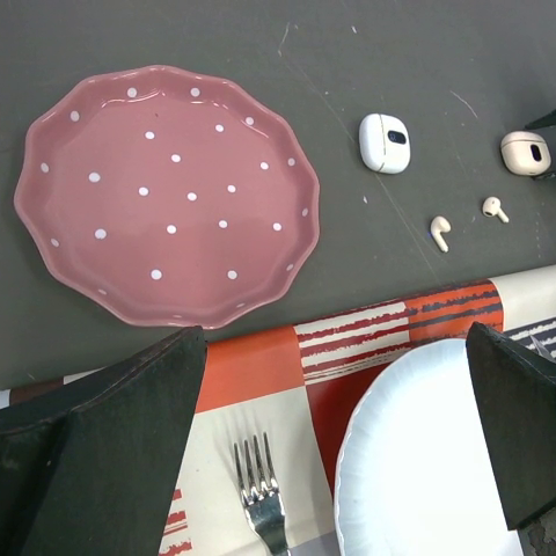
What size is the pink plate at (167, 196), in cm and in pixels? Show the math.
Physical size: about 19.3 cm
Opposite edges: (16, 191), (316, 201)
Size in pixels = sqrt((316 - 16)^2 + (201 - 191)^2) = 300 px
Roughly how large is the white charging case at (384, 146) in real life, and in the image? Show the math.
Physical size: about 5.1 cm
Opposite edges: (384, 115), (384, 172)
Size in pixels = 172 - 115 = 57 px
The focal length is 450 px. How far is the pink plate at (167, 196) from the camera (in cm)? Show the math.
Depth = focal length * physical size / size in pixels = 450 * 19.3 / 300 = 28.9 cm
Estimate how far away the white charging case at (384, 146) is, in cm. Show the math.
Depth = focal length * physical size / size in pixels = 450 * 5.1 / 57 = 40.3 cm
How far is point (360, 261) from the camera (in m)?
0.37
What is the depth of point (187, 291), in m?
0.30
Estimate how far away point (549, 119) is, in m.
0.46
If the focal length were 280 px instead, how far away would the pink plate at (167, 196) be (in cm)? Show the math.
Depth = focal length * physical size / size in pixels = 280 * 19.3 / 300 = 18.0 cm
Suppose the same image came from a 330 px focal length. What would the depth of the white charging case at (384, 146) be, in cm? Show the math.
Depth = focal length * physical size / size in pixels = 330 * 5.1 / 57 = 29.5 cm
